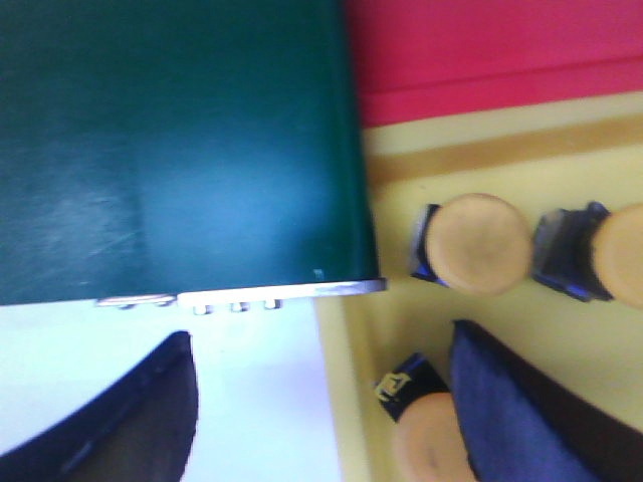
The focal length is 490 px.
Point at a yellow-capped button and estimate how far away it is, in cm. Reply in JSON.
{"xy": [478, 236], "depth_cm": 18.2}
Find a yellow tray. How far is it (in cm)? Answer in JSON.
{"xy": [546, 158], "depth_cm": 25.8}
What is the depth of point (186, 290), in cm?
19.2
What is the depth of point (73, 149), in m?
0.20
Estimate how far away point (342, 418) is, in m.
0.23
